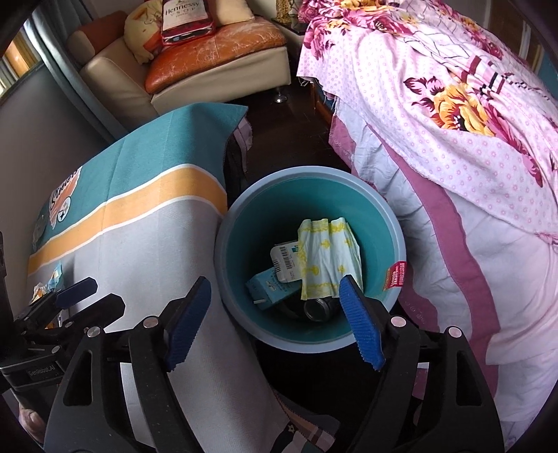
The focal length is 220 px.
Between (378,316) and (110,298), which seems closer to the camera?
(378,316)

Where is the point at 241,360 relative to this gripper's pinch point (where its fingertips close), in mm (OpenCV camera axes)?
(-35, 101, 54)

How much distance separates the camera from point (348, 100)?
1.136 ft

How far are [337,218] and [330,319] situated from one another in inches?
6.76

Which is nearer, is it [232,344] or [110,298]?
[110,298]

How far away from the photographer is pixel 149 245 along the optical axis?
0.704ft

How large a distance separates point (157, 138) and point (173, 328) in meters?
0.33

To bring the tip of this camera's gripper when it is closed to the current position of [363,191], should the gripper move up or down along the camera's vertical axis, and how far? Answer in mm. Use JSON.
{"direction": "up", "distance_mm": 81}

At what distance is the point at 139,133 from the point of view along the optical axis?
313 mm

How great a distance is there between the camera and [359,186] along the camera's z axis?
0.26m

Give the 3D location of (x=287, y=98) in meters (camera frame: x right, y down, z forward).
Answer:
(0.066, -0.679, 1.012)

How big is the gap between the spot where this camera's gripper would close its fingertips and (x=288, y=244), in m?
0.20

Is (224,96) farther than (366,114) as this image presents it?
Yes

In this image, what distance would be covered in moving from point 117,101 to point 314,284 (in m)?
1.01

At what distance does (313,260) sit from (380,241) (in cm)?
10.4

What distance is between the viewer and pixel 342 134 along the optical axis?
484 millimetres

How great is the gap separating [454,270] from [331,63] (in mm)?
425

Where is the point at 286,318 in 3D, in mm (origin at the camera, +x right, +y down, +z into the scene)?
(17, 156, 332)

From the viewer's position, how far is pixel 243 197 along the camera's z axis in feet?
0.92

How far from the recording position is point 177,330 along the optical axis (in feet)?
0.23

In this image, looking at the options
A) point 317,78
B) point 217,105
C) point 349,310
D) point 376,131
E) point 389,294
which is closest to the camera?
point 349,310

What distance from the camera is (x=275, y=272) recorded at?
30.7cm

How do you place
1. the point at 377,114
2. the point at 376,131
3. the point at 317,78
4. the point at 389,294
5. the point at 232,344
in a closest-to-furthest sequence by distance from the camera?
1. the point at 232,344
2. the point at 389,294
3. the point at 377,114
4. the point at 376,131
5. the point at 317,78

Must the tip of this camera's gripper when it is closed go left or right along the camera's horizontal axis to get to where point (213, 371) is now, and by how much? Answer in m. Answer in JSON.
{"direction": "left", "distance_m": 0.058}

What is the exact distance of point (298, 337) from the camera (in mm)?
228

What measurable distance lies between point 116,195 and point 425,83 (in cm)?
45.7

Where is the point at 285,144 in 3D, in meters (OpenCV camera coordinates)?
(0.046, -0.364, 0.922)
